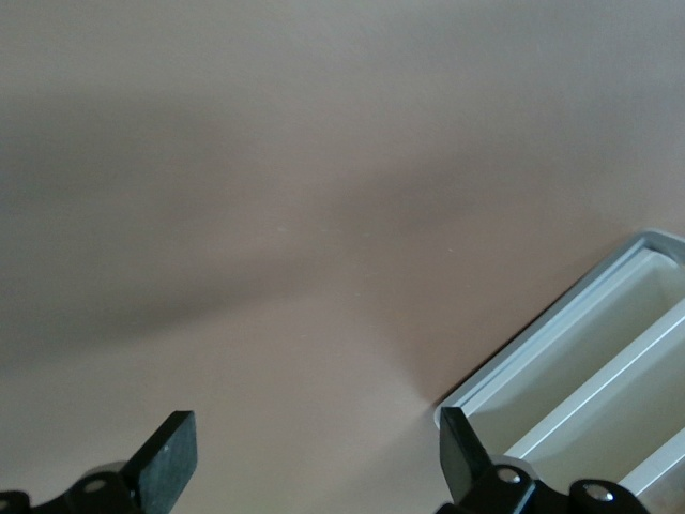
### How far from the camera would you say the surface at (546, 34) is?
The distance between the lens and the surface at (546, 34) is 0.282 m.

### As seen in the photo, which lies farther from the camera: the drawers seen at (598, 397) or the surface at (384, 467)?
Of the drawers seen at (598, 397) and the surface at (384, 467), the one sitting further away is the surface at (384, 467).

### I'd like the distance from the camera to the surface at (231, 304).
The image puts the surface at (231, 304) at a depth of 0.303 m.

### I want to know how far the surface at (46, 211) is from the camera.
The surface at (46, 211) is at a depth of 0.238 m.

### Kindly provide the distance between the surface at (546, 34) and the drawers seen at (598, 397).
The straight-line distance between the surface at (546, 34) and the drawers seen at (598, 397) is 0.286 m.

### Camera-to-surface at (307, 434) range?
The depth of the surface at (307, 434) is 0.390 m.

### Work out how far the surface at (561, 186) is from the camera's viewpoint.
Along the camera's viewing axis, the surface at (561, 186) is 0.346 m out.

